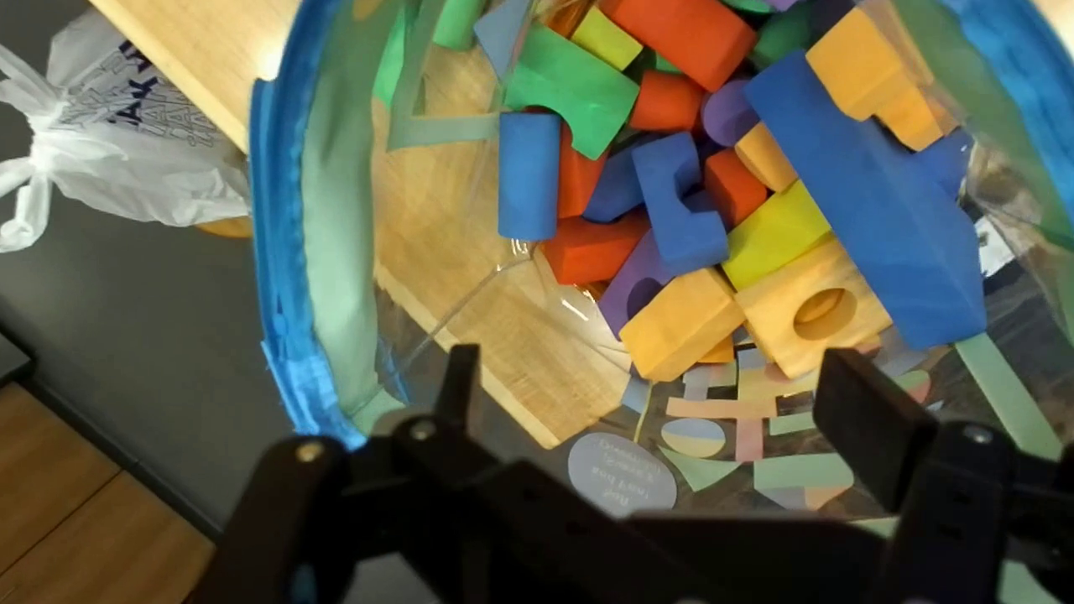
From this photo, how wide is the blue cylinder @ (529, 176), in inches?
1.5 inches
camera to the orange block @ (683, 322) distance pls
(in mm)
389 millimeters
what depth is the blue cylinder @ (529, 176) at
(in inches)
15.0 inches
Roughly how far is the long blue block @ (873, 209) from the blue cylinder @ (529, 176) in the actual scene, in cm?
19.0 centimeters
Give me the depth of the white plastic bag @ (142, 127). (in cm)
71.4 centimeters
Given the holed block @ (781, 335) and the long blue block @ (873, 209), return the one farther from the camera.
the holed block
